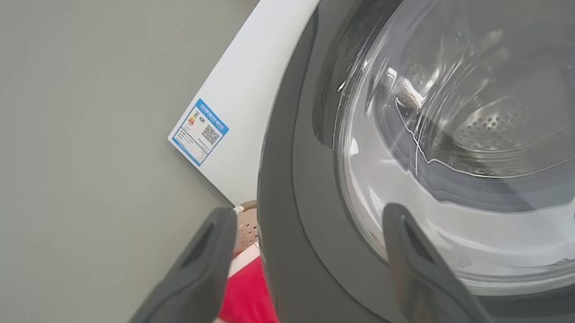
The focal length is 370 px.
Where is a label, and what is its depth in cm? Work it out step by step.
Location: (199, 132)
Edges: (182, 120), (215, 146)
Span in the image = √((215 - 182)² + (146 - 120)²) = 42 px
True span ≈ 6.9 cm
Depth = focal length × true span / span in the image = 370 × 6.9 / 42 = 60.8 cm
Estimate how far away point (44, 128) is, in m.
0.462
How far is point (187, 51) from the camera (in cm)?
70.9
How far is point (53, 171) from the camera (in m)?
0.446
